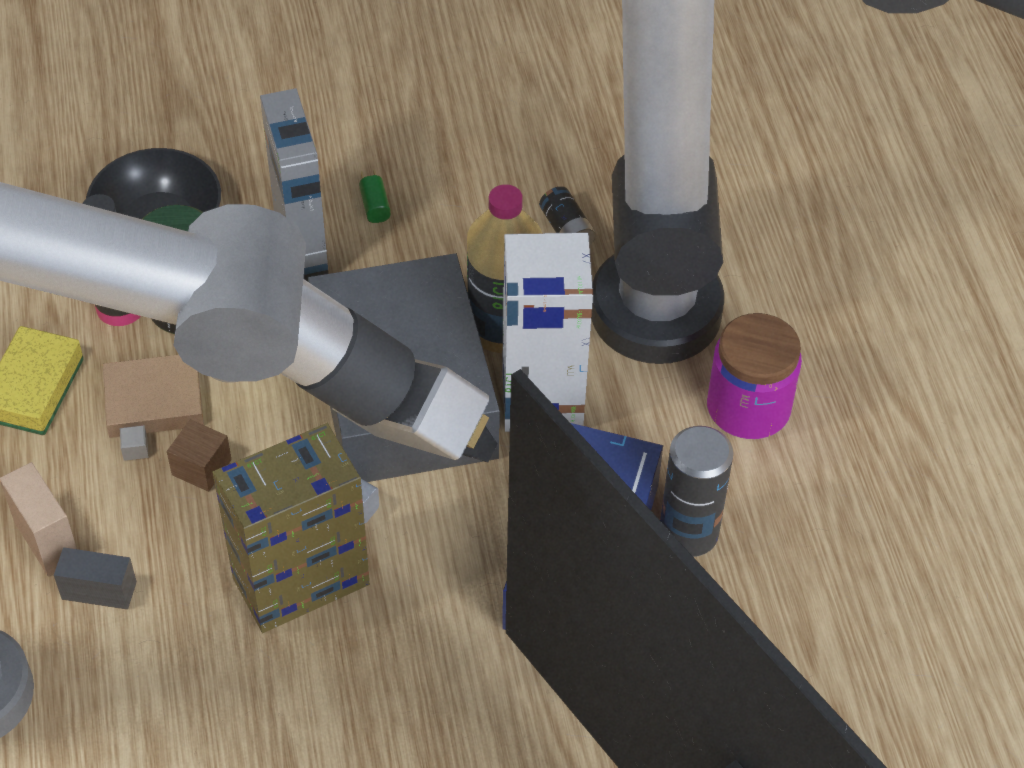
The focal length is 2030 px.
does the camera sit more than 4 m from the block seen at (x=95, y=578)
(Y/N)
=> N
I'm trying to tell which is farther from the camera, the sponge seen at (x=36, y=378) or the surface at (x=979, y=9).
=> The surface at (x=979, y=9)
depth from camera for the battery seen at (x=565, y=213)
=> About 2.0 m
